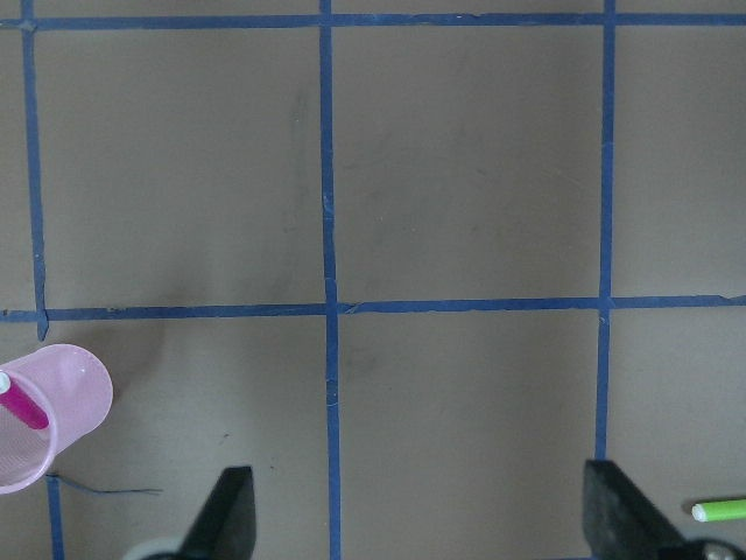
the pink pen located at (14, 399) forward separation from fingertips along the gripper's axis	0.21 meters
the pink pen located at (14, 399) left or right of hand	left
